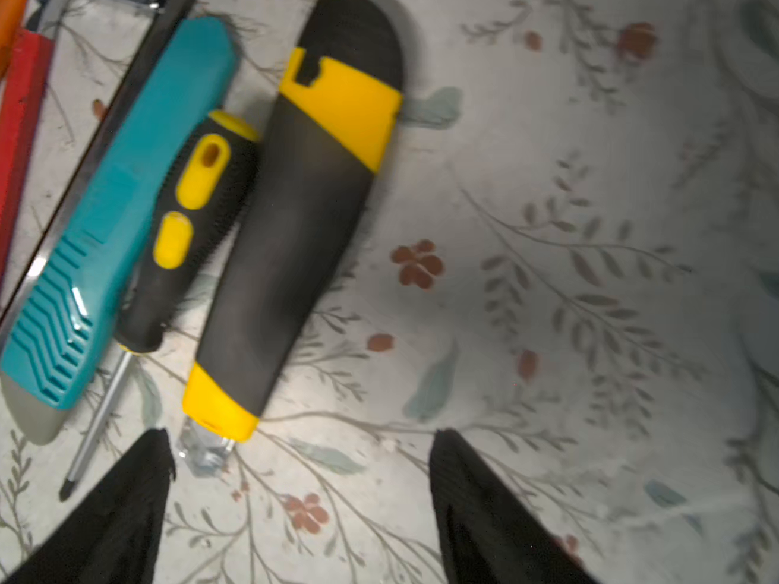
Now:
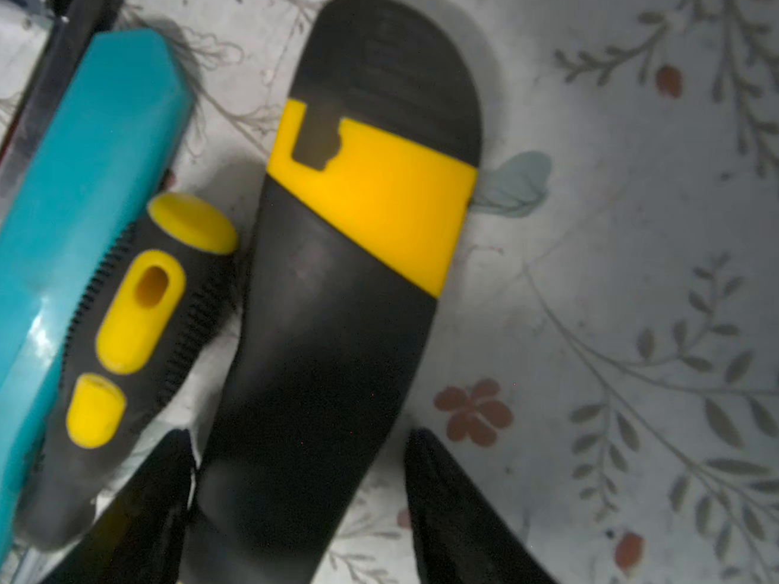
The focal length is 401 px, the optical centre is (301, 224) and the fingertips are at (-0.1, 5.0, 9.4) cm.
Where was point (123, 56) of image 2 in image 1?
[197, 31]
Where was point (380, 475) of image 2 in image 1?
[353, 309]
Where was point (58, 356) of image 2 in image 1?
[149, 214]
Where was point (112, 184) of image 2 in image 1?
[187, 106]
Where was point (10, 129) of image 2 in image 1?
[126, 75]
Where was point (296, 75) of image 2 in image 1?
[300, 40]
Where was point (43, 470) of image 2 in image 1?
[133, 296]
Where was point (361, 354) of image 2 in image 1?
[325, 200]
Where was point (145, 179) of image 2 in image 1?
[207, 105]
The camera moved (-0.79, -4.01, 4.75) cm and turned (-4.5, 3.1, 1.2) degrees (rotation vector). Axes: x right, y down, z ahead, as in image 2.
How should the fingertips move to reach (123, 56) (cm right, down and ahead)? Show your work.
In image 1: (197, 31)
Lens distortion: small, but non-square pixels can throw off triangulation
Depth by eye ≈ 8.3 cm
Right of the camera ≈ -3.7 cm
Down from the camera ≈ -3.3 cm
From the fingertips = (right, down, depth) - fingertips = (-3.7, -3.3, 8.3) - (-0.1, 5.0, 9.4) = (-3.6, -8.3, -1.1) cm
Between the fingers? no
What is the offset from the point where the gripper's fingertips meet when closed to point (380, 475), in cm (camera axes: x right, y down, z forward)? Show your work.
In image 1: (353, 309)
Lens distortion: small
Corrected for the turn = (353, 309) rotated by (4.5, -3.1, -1.2) degrees = (332, 275)
Shift in y = 275 - 475 = -200 px
Pixels from centre = 275 - 224 = 51 px
Depth = (focal length × move down - pixels from centre × move ahead) / shift = (401 × (-4.01) - 51 × 4.75) / (-200) = (-1608.01 - 242.25) / (-200) = -1850.26 / (-200) = 9.3 cm
Right of the camera ≈ 1.8 cm
Down from the camera ≈ 5.4 cm
From the fingertips = (right, down, depth) - fingertips = (1.8, 5.4, 9.3) - (-0.1, 5.0, 9.4) = (1.9, 0.4, -0.1) cm
Between the fingers? yes
